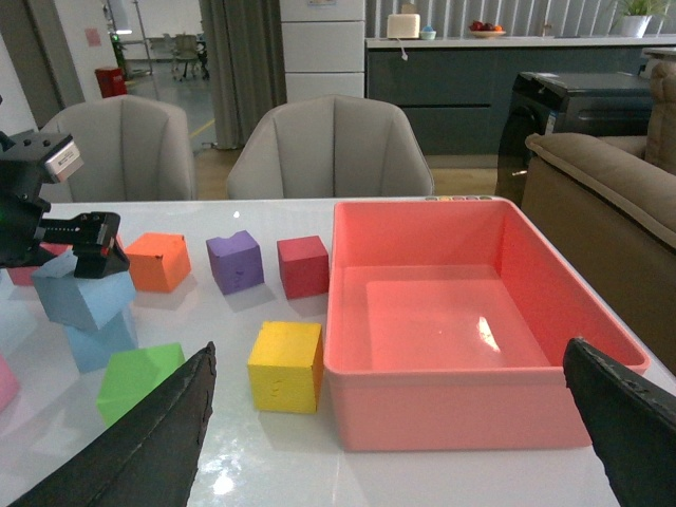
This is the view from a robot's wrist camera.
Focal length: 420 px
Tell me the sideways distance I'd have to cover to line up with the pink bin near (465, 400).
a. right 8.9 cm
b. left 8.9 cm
a
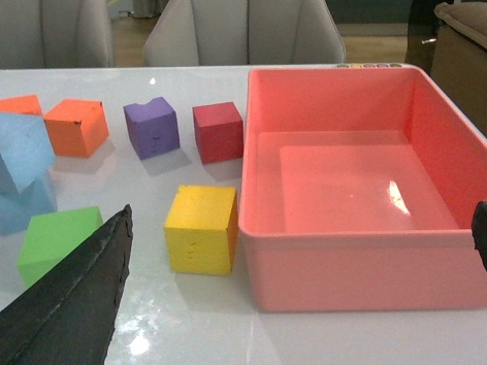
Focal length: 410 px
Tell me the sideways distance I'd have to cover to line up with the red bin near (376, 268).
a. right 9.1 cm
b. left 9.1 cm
a
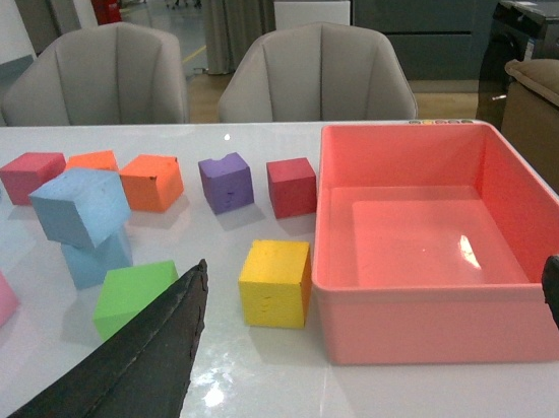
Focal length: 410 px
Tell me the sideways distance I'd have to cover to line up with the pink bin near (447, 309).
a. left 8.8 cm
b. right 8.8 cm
b
